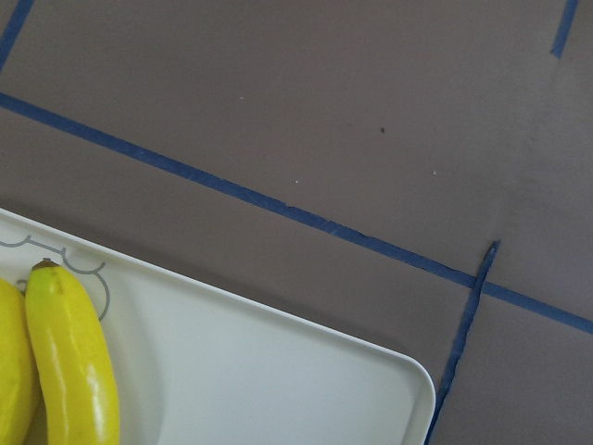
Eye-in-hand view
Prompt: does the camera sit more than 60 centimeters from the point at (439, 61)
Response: no

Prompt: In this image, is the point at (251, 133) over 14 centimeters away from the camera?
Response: yes

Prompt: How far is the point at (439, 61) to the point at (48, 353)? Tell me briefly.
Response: Looks like 35.7 centimeters.

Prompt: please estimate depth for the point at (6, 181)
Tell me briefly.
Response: 30.8 centimeters.

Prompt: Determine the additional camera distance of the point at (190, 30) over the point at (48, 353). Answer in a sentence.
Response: It's 6.1 centimeters deeper.

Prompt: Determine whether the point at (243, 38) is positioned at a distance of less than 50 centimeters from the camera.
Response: yes

